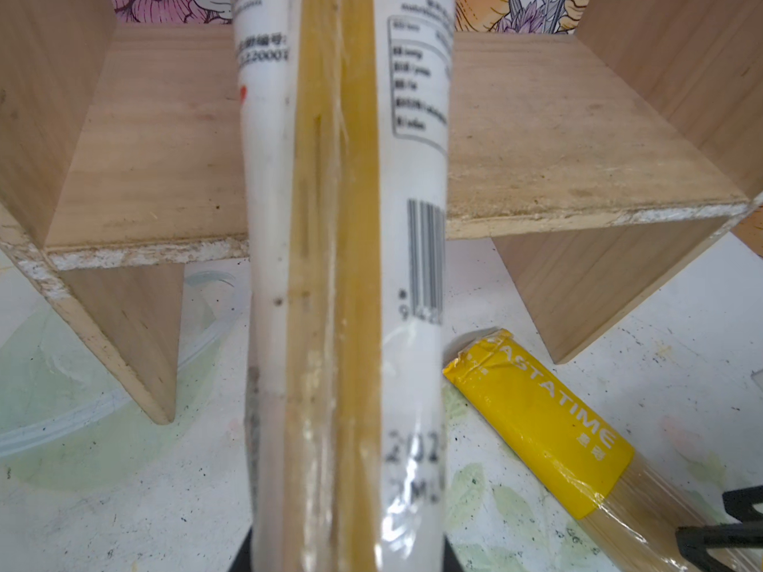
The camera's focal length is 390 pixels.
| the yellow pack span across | 75 mm |
